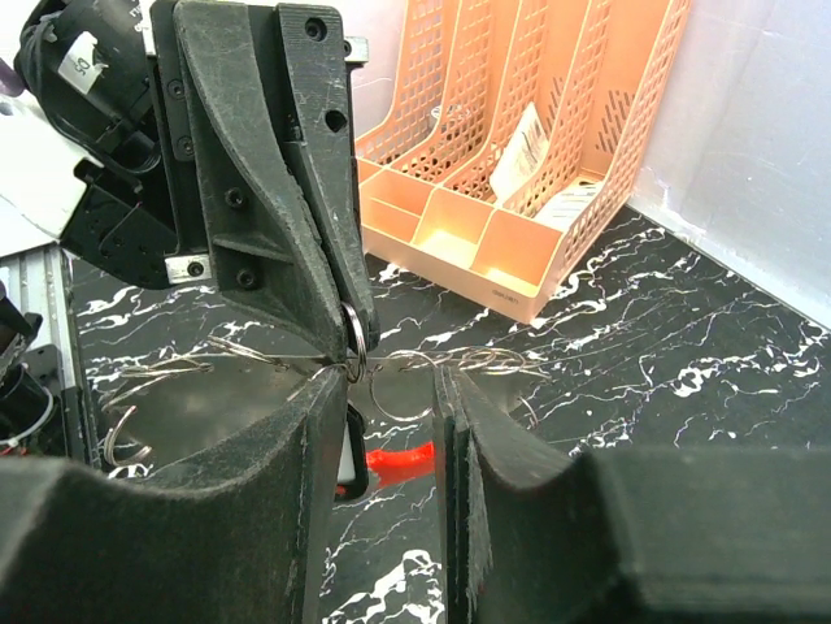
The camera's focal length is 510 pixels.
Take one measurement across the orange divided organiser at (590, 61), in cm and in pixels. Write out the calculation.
Physical span ≈ 34.7 cm
Edges: (395, 93), (638, 171)
Span in the image = sqrt((638 - 395)^2 + (171 - 93)^2) = 255 px
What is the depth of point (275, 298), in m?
0.182
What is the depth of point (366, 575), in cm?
38.5
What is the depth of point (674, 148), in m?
0.656
